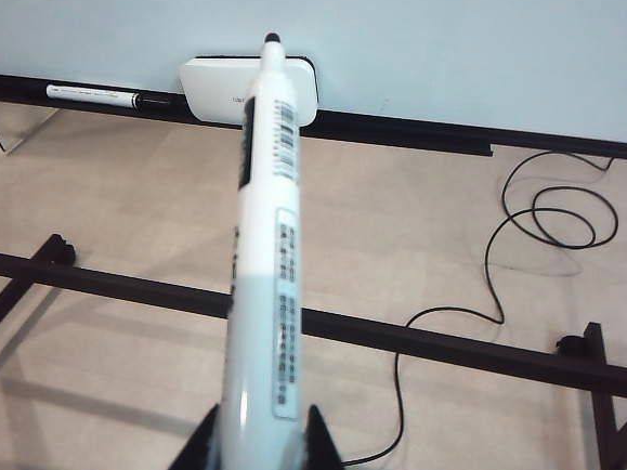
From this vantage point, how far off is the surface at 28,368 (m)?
1.068 metres
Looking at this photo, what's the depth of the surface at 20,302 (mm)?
1202 millimetres
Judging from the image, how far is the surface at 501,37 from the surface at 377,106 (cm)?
11.8 centimetres
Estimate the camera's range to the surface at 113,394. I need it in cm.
101.8 centimetres
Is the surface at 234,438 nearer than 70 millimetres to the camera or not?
no
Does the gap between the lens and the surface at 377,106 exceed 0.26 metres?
yes
